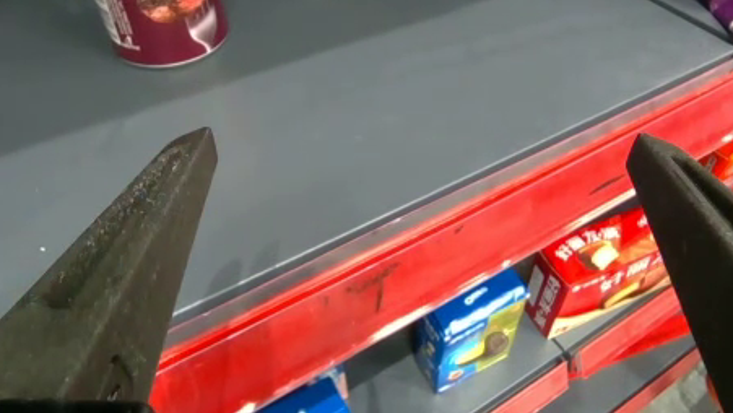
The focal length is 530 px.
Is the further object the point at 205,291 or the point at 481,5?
the point at 481,5

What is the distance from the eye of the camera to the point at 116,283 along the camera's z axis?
83 millimetres

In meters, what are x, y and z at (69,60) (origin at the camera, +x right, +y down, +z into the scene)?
(-0.157, -0.077, 0.276)

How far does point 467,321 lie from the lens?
0.495 metres

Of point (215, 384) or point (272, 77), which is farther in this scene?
point (272, 77)

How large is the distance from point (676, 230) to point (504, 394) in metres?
0.507

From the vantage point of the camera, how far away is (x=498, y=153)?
9.83 inches

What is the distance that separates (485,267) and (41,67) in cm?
24.8

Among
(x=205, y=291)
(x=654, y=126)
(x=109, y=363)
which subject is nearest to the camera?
(x=109, y=363)

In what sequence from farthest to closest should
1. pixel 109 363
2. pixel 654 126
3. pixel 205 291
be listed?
pixel 654 126 → pixel 205 291 → pixel 109 363

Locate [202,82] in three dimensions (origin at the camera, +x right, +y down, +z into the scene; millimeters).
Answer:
(-83, -63, 265)

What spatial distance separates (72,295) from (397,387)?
51.5cm

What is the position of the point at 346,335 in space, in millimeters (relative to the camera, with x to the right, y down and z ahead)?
(-8, 53, 220)

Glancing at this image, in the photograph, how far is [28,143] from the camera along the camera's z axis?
0.775 ft

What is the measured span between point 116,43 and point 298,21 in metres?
0.100

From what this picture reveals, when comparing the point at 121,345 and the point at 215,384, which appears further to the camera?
the point at 215,384

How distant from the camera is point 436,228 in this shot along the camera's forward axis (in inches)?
8.87

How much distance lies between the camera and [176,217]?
0.339 feet

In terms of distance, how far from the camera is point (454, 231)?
0.756ft

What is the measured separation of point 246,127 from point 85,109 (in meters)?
0.078

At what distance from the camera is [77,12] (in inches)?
12.08

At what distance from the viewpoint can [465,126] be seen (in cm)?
26.1

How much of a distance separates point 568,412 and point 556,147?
0.772m
